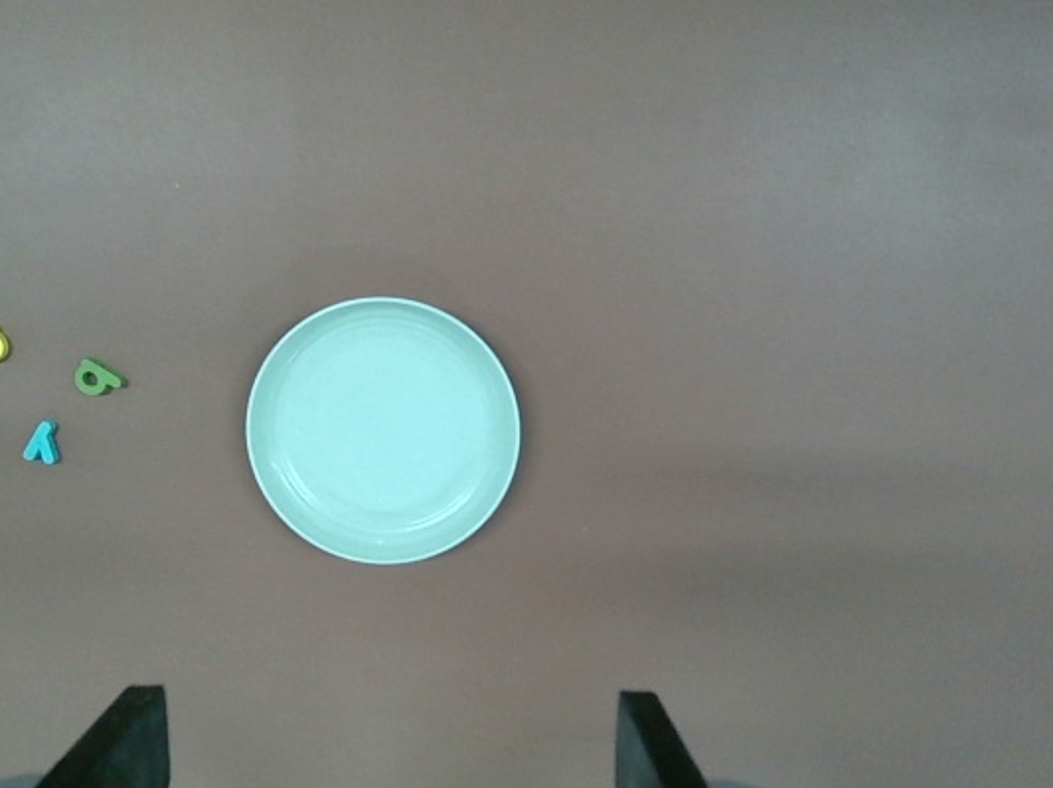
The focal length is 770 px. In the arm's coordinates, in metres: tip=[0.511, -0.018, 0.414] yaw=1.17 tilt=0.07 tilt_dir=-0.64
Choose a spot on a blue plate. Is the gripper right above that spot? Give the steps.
Blue plate: at (380, 411)
Where the gripper would land: (439, 405)
Offset right in the image ≈ -0.044 m
Offset up in the image ≈ -0.004 m
Image right, in the arm's axes = (cos(yaw), sin(yaw)) = (cos(1.17), sin(1.17)) = (0.390, 0.921)
Image up, in the arm's axes = (-sin(yaw), cos(yaw)) = (-0.921, 0.390)
Move = offset right * image right + offset up * image up = -0.044 * (0.390, 0.921) + (-0.004) * (-0.921, 0.390) = (-0.013, -0.042) m
New position = tip + move = (0.511, -0.018) + (-0.013, -0.042) = (0.498, -0.060) m
Distance to move = sqrt((-0.013)^2 + (-0.042)^2) = 0.044 m
Lined up (within 0.02 m)? 0.044 >= 0.02, so no
